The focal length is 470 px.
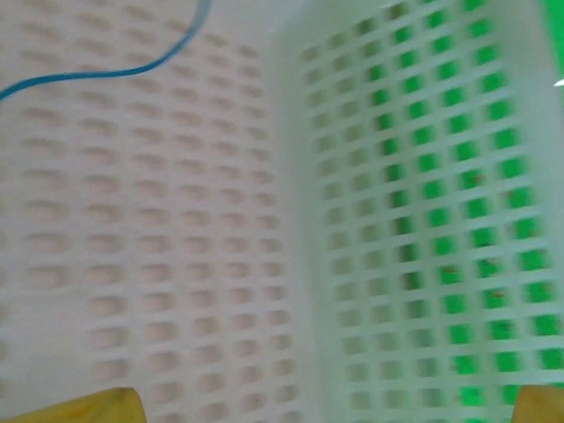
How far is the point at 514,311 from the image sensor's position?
144 mm

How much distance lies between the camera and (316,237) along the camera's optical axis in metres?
0.189

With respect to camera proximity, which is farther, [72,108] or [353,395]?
[353,395]

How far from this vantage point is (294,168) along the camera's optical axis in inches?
7.75

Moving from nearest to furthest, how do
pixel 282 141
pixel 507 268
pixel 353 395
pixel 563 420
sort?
pixel 563 420 → pixel 507 268 → pixel 353 395 → pixel 282 141

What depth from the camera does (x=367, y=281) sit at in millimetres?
176

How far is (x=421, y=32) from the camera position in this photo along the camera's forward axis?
0.571ft

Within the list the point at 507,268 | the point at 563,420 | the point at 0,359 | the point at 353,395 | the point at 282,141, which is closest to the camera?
the point at 563,420

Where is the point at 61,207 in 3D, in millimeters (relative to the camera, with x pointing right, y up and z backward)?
(-64, 1, -141)

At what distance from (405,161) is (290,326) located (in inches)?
3.03

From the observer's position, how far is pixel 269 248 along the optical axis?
18.4cm

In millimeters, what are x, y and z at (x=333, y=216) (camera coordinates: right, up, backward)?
(21, -2, -187)

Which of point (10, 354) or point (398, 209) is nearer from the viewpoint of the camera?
point (10, 354)

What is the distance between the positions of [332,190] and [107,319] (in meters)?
0.096

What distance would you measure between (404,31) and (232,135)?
0.077 meters

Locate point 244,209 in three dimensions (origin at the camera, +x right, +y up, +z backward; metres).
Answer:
(-0.014, 0.001, -0.181)

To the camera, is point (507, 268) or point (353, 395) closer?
point (507, 268)

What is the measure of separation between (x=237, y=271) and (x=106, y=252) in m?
0.047

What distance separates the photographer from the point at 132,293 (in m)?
0.146

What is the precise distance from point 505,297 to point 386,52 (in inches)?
4.02

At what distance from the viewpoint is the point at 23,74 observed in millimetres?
144

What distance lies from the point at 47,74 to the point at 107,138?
24 millimetres

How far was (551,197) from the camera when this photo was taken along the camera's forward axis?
0.142m
